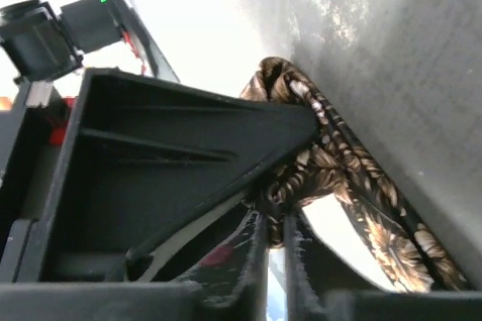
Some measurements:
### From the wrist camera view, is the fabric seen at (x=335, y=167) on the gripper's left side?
No.

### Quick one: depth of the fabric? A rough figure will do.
14 cm.

